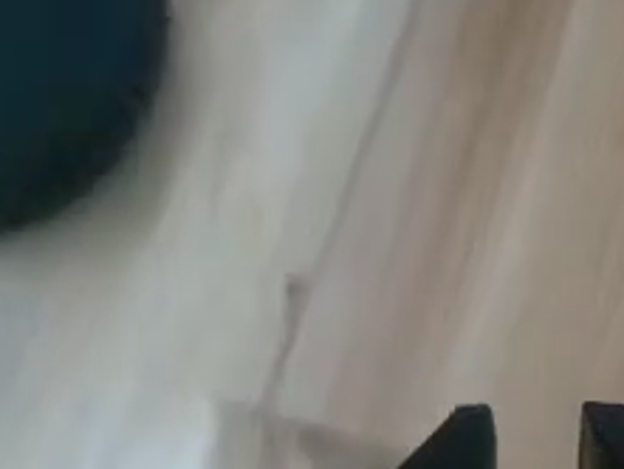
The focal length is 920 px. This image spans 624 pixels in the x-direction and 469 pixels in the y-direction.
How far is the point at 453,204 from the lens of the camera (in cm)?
17.8

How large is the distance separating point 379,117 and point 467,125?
18 mm

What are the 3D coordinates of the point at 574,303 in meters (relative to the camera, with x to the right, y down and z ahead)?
(0.050, 0.013, 0.169)

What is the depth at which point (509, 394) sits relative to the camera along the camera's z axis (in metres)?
0.16

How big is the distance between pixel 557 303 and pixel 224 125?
74mm

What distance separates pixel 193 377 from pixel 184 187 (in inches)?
1.48

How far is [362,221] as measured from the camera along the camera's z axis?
0.584 feet

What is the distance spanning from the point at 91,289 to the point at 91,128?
30mm

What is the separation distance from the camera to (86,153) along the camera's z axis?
17.1 centimetres

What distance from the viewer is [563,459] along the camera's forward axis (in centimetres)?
15.8

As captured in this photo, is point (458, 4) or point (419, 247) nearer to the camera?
point (419, 247)

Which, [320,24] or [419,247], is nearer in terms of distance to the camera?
[419,247]

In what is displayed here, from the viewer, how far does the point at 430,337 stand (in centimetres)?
16.8

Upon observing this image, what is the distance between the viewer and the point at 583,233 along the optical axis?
175mm

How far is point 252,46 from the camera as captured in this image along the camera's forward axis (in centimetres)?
19.5

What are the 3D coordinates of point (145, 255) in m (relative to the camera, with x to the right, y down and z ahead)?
(-0.030, 0.004, 0.178)

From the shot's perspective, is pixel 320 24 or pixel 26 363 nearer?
pixel 26 363

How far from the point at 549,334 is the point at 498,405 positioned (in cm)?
1.7

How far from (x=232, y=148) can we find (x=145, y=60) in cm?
2.3

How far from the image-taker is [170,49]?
19.5 cm

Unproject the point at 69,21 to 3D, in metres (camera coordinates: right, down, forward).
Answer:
(-0.042, -0.037, 0.172)
